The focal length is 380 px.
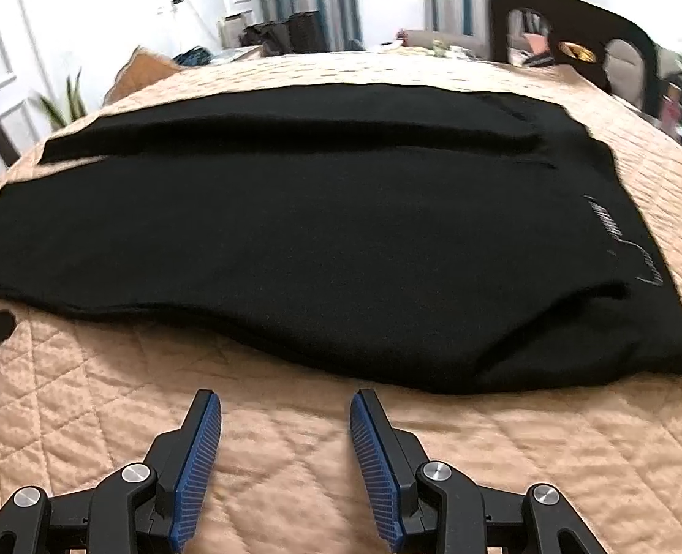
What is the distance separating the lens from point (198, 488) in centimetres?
8.0

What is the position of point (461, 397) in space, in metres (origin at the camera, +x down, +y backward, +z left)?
(0.042, -0.126, -0.044)

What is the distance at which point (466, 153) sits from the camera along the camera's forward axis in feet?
0.810

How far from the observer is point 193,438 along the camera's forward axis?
8.6 cm

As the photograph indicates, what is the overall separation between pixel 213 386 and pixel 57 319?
0.109 m

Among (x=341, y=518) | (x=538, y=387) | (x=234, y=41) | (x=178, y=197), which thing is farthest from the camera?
(x=234, y=41)

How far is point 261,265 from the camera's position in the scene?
0.169 metres

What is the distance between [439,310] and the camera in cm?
14.4

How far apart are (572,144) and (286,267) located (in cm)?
25.3

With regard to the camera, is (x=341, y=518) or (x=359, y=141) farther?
(x=359, y=141)

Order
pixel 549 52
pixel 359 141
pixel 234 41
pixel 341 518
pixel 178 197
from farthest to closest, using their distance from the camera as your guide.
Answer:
pixel 234 41 > pixel 549 52 > pixel 359 141 > pixel 178 197 > pixel 341 518

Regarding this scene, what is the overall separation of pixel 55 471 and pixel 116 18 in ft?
7.883

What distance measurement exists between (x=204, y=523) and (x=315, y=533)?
1.41 inches

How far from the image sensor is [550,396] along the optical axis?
123 mm

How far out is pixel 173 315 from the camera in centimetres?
14.2

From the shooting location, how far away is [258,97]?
351 mm

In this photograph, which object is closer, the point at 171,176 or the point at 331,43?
the point at 171,176

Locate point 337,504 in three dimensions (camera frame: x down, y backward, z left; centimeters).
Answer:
(7.0, -10.2, -0.1)

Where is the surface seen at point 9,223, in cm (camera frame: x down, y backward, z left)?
(-5.6, -24.0, 29.4)

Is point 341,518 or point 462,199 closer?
point 341,518

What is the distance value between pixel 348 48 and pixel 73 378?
173.36 inches

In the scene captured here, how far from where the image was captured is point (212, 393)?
0.357 ft

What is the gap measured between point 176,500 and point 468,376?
100 mm
